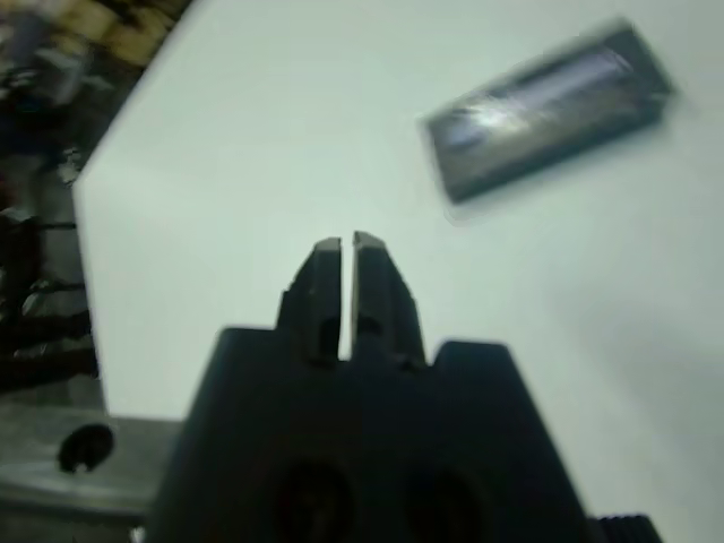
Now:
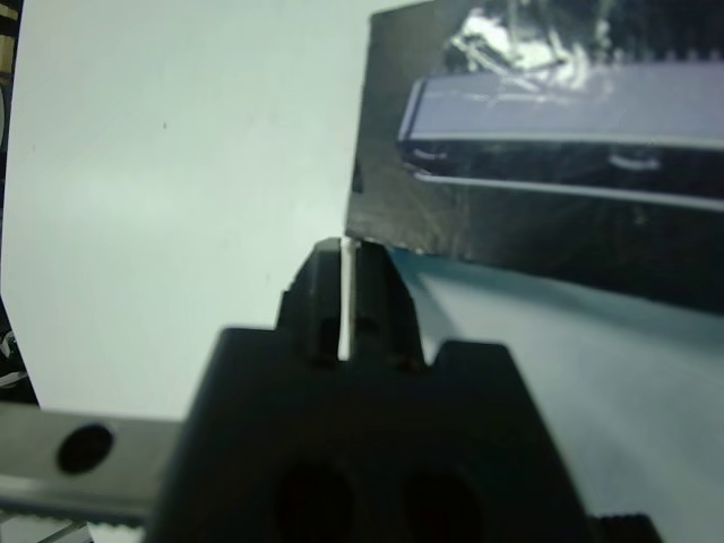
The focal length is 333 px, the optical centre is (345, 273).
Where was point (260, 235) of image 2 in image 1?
[396, 120]
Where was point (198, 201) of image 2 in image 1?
[358, 104]
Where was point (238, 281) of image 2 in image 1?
[371, 145]
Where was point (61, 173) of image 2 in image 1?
[243, 91]
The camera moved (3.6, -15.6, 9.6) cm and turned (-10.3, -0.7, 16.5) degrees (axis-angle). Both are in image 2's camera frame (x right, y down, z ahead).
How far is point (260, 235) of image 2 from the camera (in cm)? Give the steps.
Match in image 1: (396, 120)
Lens distortion: small
With the camera's turn undone = (396, 120) rotated by (10.3, 0.7, -16.5) degrees = (346, 30)
Parallax in y = 30 − 235 = -205 px
Pixels from centre = 30 − 273 = -243 px
Depth = (focal length × move down − pixels from centre × move ahead) / parallax = (333 × (-15.6) − (-243) × 9.6) / (-205) = (-5194.8 − (-2332.8)) / (-205) = -2862 / (-205) = 14.0 cm
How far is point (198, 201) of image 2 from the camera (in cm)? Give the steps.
Match in image 1: (358, 104)
Lens distortion: small
With the camera's turn undone = (358, 104) rotated by (10.3, 0.7, -16.5) degrees = (300, 24)
Parallax in y = 24 − 201 = -177 px
Pixels from centre = 24 − 273 = -249 px
Depth = (focal length × move down − pixels from centre × move ahead) / parallax = (333 × (-15.6) − (-249) × 9.6) / (-177) = (-5194.8 − (-2390.4)) / (-177) = -2804.4 / (-177) = 15.8 cm
